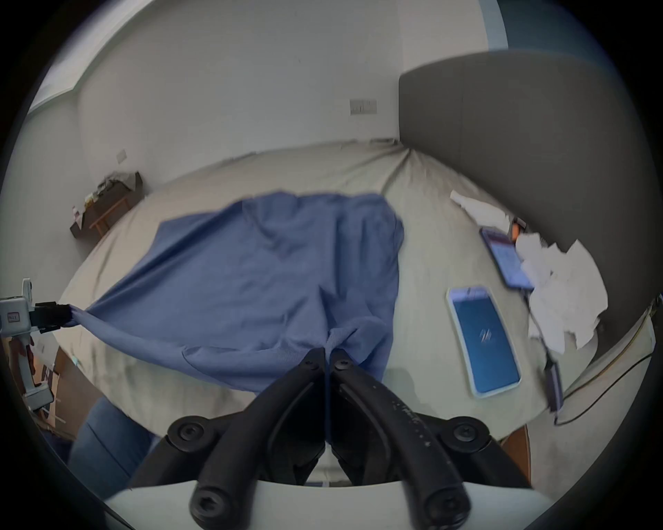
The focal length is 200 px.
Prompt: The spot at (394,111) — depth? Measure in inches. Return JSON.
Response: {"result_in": 39.8}

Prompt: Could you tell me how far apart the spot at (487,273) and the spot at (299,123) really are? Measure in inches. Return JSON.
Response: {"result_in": 53.6}

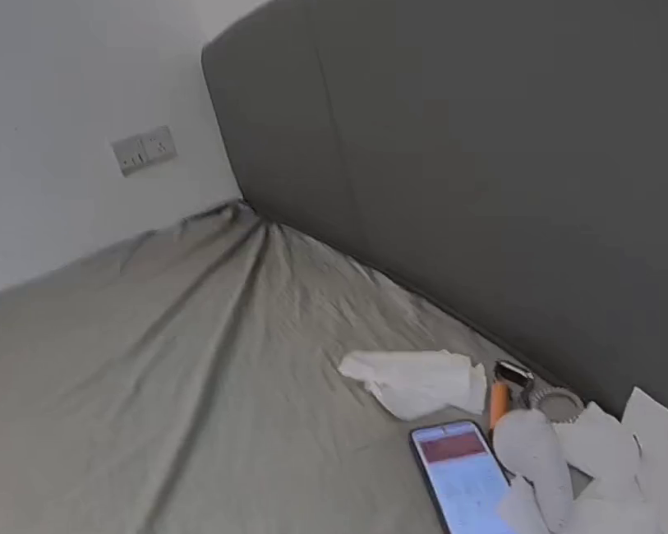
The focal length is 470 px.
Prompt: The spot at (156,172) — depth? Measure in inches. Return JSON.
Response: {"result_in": 53.6}

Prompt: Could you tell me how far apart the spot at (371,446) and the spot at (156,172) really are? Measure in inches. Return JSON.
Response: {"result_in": 45.9}

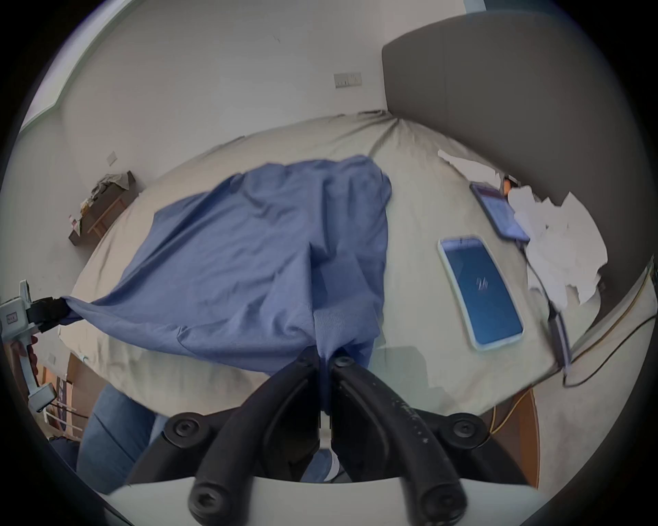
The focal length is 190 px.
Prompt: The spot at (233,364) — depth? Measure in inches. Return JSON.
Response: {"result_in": 6.1}

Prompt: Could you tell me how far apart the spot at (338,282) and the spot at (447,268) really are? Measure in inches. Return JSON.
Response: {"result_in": 5.3}

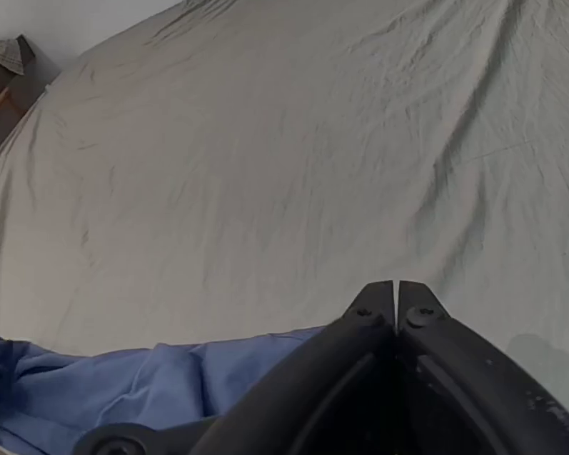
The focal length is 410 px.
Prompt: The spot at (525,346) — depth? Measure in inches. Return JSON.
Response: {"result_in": 10.3}

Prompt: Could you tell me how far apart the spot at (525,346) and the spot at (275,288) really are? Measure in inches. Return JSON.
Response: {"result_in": 9.2}

